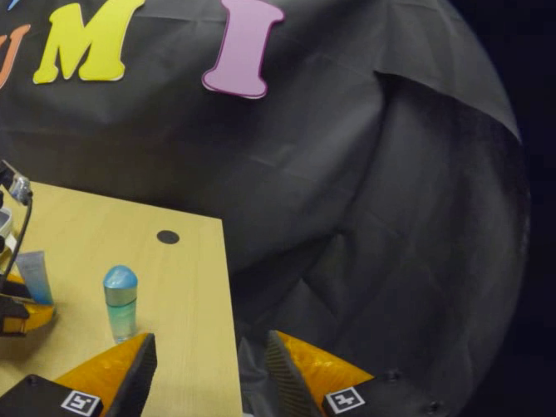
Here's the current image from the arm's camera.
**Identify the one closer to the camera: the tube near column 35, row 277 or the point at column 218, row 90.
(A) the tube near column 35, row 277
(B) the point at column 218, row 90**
(A)

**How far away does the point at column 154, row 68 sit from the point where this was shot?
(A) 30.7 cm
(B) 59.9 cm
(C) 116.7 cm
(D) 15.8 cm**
(B)

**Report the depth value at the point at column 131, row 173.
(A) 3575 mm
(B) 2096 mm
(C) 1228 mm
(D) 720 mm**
(D)

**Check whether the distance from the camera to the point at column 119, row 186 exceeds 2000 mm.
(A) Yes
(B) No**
(B)

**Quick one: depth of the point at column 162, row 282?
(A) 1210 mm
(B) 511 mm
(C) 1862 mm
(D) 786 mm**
(B)

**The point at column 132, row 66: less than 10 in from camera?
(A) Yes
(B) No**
(B)

